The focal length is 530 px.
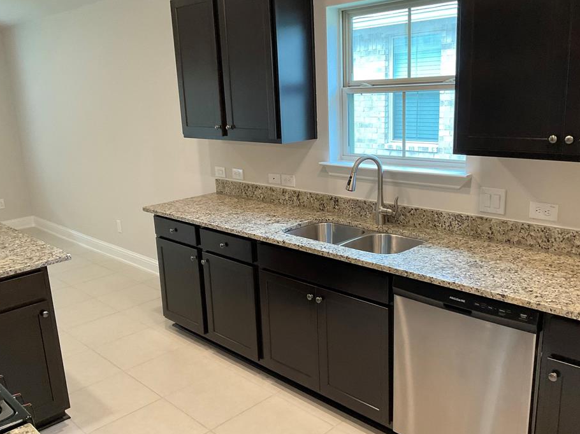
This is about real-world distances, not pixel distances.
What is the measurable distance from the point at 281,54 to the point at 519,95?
4.50 ft

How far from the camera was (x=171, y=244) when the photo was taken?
3.41 m

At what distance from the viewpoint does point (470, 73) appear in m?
2.07

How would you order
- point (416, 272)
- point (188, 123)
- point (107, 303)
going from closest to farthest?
point (416, 272)
point (188, 123)
point (107, 303)

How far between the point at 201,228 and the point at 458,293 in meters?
1.66

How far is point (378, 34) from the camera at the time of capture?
2896 millimetres

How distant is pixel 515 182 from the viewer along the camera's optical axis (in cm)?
240

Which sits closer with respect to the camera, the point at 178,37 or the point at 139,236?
the point at 178,37

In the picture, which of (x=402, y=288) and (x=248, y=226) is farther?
(x=248, y=226)

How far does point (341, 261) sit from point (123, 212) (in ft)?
10.6

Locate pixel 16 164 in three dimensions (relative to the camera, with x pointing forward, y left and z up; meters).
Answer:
(6.54, 3.37, 0.65)

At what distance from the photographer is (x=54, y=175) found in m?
6.05

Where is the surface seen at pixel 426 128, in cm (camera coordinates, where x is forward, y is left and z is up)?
(281, -73, 47)

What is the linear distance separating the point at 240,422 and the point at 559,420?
1482mm

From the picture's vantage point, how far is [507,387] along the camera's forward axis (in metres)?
1.94

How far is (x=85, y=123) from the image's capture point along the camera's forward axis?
5.27m

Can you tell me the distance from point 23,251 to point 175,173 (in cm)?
188

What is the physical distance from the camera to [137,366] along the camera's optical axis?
3.23 meters

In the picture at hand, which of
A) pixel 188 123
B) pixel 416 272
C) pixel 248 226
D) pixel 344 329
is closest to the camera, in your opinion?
pixel 416 272

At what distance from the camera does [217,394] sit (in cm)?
290

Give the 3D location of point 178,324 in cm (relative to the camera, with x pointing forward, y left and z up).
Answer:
(366, 78, -75)

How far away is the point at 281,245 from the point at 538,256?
118 centimetres

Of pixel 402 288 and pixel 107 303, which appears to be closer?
pixel 402 288
